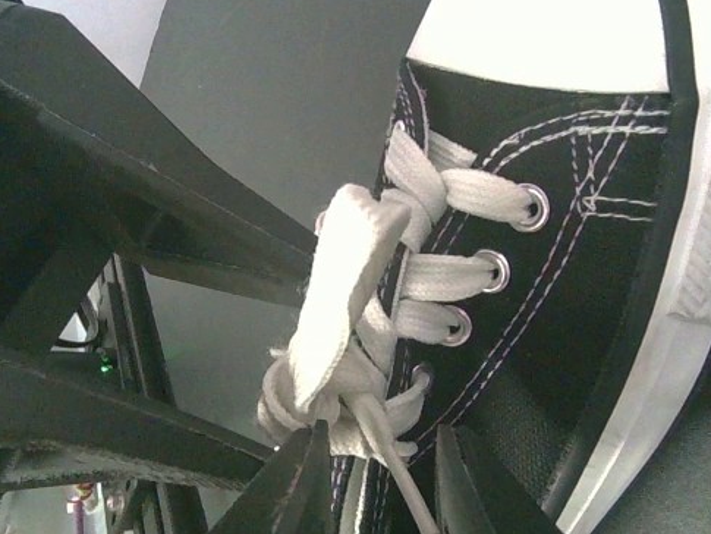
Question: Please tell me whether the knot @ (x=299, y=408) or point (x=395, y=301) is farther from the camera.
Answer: point (x=395, y=301)

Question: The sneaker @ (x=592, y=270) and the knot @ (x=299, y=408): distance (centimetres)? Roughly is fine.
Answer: 6

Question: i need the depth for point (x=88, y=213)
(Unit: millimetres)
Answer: 133

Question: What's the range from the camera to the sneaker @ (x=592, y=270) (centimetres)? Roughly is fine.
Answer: 10

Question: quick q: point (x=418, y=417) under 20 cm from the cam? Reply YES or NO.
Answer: YES.

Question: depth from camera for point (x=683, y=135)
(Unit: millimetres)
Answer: 93

